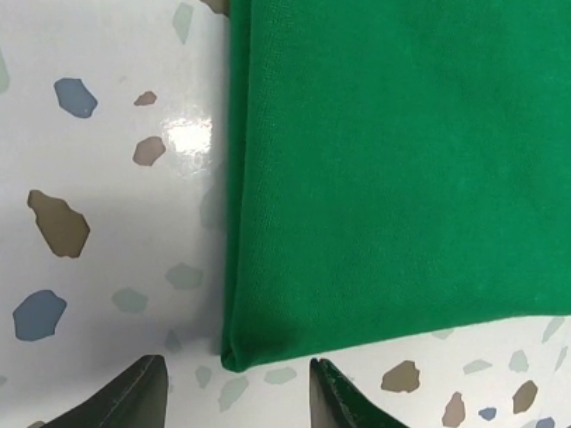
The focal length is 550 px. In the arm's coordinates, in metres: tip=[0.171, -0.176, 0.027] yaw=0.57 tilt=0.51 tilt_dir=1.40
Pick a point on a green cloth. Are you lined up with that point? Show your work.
Green cloth: pixel (469, 114)
Where the gripper would land: (217, 332)
Error right in the image ≈ 0.079 m
Error up in the image ≈ 0.059 m
Image right, in the arm's axes = (cos(yaw), sin(yaw)) = (cos(0.57), sin(0.57)) = (0.842, 0.540)
Image up, in the arm's axes = (-sin(yaw), cos(yaw)) = (-0.540, 0.842)
Move = error right * image right + error up * image up = 0.079 * (0.842, 0.540) + 0.059 * (-0.540, 0.842) = (0.035, 0.092) m
Goal = tip + move = (0.171, -0.176) + (0.035, 0.092) = (0.206, -0.084) m
Distance to move = sqrt(0.035^2 + 0.092^2) = 0.098 m
Lined up (within 0.02 m)? 0.098 >= 0.02, so no
